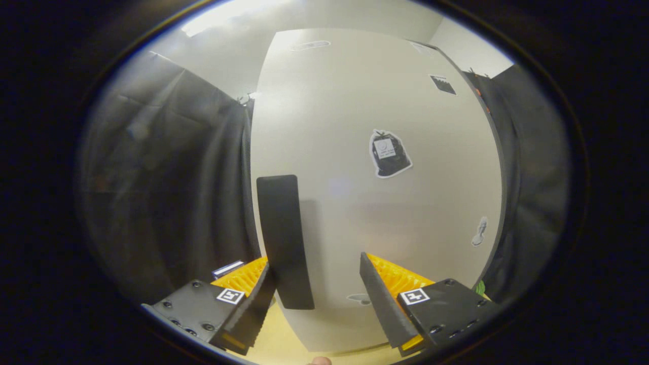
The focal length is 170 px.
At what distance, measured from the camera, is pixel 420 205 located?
0.159 m

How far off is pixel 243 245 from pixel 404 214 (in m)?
0.832

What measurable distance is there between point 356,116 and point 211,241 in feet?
2.587

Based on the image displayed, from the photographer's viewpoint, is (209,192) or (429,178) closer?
(429,178)

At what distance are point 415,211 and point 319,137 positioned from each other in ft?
0.446

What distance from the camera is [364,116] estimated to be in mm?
168

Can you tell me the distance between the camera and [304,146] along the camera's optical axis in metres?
0.165

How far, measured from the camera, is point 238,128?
75.7 cm

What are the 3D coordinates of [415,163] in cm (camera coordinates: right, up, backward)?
(9.5, 3.2, -16.3)

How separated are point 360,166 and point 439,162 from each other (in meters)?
0.099

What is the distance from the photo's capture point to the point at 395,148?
16.5 centimetres

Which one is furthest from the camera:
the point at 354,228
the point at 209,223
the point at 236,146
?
the point at 236,146

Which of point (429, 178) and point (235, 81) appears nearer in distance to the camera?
point (429, 178)

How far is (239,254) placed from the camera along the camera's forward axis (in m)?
0.689

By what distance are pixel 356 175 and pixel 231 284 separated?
15.4cm

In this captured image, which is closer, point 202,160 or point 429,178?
point 429,178

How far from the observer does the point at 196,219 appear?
22.06 inches

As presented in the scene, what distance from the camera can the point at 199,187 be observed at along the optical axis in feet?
1.975

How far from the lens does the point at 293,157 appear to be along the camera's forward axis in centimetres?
16.4

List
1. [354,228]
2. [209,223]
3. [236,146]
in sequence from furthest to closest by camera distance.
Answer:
[236,146], [209,223], [354,228]

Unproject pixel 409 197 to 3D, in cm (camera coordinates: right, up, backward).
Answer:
(8.5, -1.1, -16.0)

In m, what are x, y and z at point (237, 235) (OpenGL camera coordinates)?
(-0.457, -0.267, -0.718)

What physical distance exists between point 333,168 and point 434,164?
0.389 feet
